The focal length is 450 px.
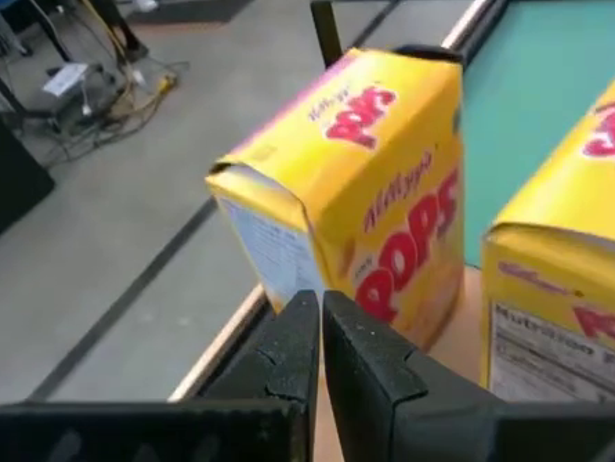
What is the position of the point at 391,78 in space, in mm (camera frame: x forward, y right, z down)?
(128, 24, -43)

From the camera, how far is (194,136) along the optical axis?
217.5cm

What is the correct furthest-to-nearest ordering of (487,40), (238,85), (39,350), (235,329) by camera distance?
(238,85), (39,350), (487,40), (235,329)

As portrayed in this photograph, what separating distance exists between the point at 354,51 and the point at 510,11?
1.315 feet

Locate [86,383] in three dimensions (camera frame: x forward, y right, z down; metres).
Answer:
(1.334, -0.684, 0.472)

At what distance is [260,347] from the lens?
75 millimetres

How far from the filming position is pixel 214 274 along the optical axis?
1497 mm

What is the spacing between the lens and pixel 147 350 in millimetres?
1358

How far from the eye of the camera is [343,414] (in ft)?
0.270

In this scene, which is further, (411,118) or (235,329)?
(235,329)

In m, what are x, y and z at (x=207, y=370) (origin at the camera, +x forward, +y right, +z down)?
(0.262, -0.059, 0.082)

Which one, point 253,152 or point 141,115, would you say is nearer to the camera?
point 253,152

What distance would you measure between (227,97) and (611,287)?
2441 millimetres

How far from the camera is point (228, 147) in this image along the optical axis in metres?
2.023

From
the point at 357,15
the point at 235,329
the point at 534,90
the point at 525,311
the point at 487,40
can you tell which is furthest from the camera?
the point at 357,15

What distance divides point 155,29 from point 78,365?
9.428ft

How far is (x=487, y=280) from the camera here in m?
0.105

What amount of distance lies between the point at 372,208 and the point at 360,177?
0.013m

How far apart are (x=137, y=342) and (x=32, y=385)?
37.9 centimetres

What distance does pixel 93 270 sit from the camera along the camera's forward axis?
1.695 meters

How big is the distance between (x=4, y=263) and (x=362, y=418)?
2.263 m

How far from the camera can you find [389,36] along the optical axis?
2.356 metres

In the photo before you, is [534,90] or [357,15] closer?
[534,90]
